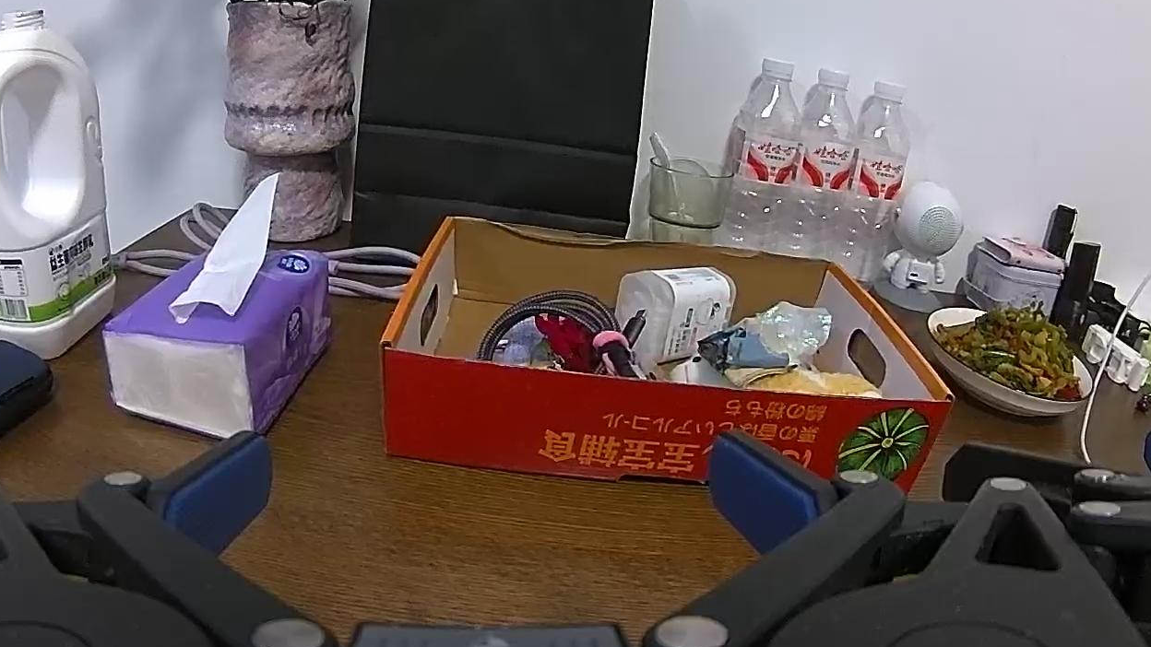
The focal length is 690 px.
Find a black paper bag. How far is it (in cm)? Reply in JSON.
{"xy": [504, 74], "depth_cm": 59.3}
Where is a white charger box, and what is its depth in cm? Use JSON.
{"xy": [675, 300], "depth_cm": 47.3}
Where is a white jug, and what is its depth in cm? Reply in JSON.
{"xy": [35, 193], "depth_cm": 41.6}
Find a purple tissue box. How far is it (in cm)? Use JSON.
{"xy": [218, 346], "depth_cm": 34.7}
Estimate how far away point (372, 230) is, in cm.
63.8
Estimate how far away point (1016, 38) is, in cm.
59.3
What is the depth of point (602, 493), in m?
0.362
